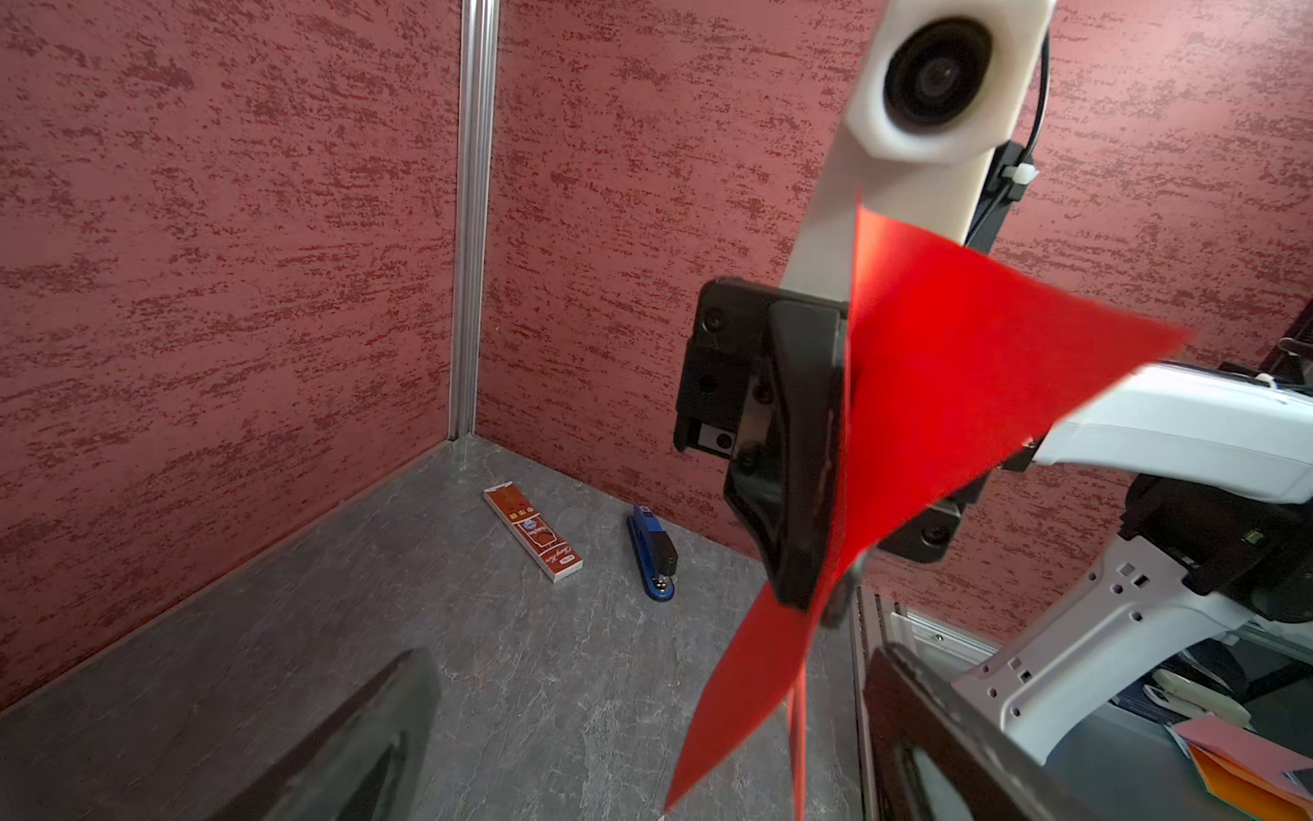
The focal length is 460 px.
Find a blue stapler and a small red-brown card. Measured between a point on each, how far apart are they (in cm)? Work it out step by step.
Blue stapler: at (654, 551), depth ≈ 64.5 cm
Small red-brown card: at (549, 549), depth ≈ 64.8 cm
Offset in the image plane ≈ 14.7 cm
Depth offset = 64.8 − 64.5 = 0.3 cm
Total distance = √(offset in the image plane² + depth offset²) = √(14.7² + 0.3²) = 14.7 cm
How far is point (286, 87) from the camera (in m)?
0.448
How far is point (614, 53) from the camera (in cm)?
60.9
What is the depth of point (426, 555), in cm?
60.3
